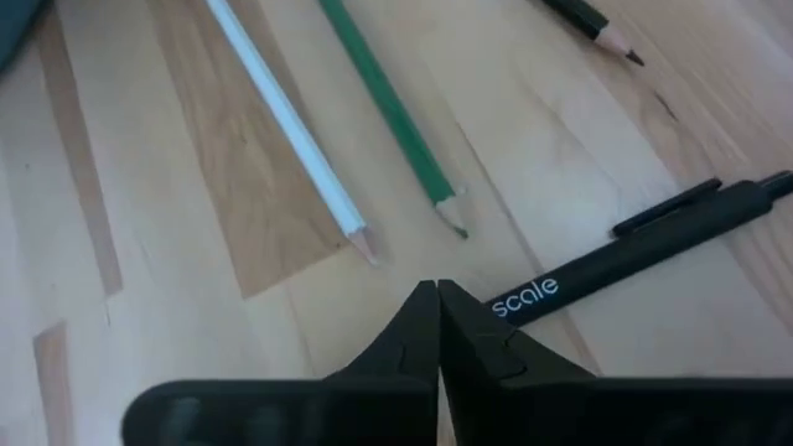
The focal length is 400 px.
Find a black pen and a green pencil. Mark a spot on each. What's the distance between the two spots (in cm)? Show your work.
Black pen: at (706, 211), depth ≈ 10.2 cm
Green pencil: at (416, 153), depth ≈ 12.7 cm
Difference in the image plane ≈ 7.6 cm
Depth difference = 12.7 − 10.2 = 2.5 cm
Distance = √(difference in the image plane² + depth difference²) = √(7.6² + 2.5²) = 8.0 cm
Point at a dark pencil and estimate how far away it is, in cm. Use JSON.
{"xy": [579, 20], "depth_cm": 12.4}
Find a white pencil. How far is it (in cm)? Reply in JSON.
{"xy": [340, 203], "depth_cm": 12.8}
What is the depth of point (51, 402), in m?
0.14
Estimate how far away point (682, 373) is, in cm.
10.1
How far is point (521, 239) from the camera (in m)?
0.12
